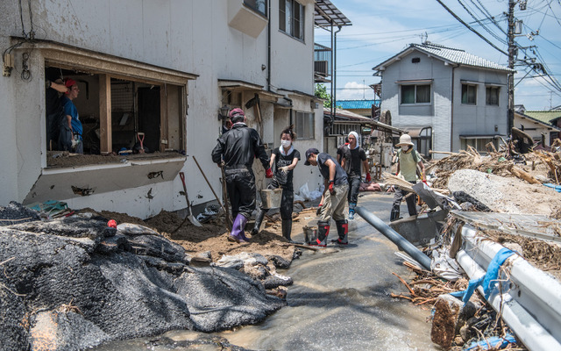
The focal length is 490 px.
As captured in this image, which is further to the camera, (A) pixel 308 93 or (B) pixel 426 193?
(A) pixel 308 93

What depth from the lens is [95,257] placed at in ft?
14.6

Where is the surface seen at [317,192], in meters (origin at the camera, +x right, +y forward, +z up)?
(1.18, 15.50, -0.54)

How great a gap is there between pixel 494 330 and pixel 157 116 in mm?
6686

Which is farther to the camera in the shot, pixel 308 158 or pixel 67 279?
pixel 308 158

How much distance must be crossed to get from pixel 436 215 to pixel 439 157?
23606 millimetres

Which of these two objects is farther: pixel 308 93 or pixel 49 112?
pixel 308 93

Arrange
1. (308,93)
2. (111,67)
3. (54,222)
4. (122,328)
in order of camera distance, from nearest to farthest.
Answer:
1. (122,328)
2. (54,222)
3. (111,67)
4. (308,93)

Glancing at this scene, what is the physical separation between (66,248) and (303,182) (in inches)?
457

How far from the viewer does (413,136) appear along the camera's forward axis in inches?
1205

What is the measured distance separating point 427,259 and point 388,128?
1671cm

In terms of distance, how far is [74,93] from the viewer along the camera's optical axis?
22.4 ft

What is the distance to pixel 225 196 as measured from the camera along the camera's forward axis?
7848mm

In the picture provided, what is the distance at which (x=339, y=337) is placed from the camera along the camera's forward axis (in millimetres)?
4297

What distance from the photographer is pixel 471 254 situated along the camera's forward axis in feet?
14.9

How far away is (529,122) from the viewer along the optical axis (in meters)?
37.5

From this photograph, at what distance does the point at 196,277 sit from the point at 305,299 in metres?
1.24

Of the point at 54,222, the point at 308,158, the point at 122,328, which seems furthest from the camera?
the point at 308,158

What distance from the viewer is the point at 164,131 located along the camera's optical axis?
870 cm

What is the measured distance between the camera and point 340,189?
797 cm

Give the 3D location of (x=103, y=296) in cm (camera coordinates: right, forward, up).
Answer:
(-149, 413, -102)

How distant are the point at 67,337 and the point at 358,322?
2.53 m

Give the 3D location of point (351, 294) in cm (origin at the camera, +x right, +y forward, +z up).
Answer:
(80, 548, -133)
